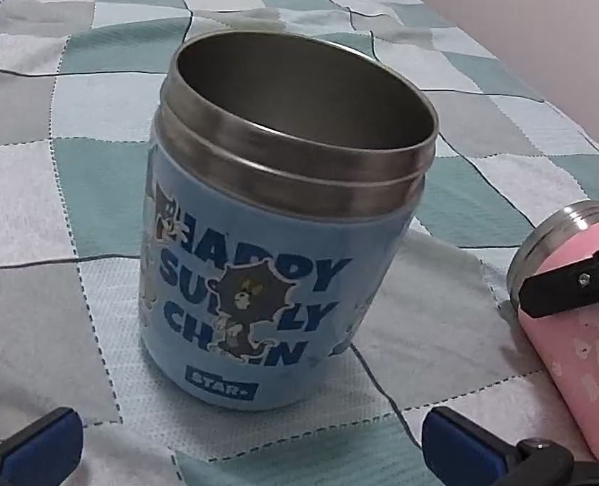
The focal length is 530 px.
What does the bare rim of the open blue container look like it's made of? It seems to be made of stainless steel.
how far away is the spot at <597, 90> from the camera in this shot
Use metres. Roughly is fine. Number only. 1.38
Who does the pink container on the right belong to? Can't tell from the photo
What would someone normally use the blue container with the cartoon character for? Holding drinks or food
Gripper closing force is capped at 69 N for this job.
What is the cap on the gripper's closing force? 69 N
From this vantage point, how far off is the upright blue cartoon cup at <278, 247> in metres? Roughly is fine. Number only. 0.13
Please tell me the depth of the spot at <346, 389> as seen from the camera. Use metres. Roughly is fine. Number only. 0.20
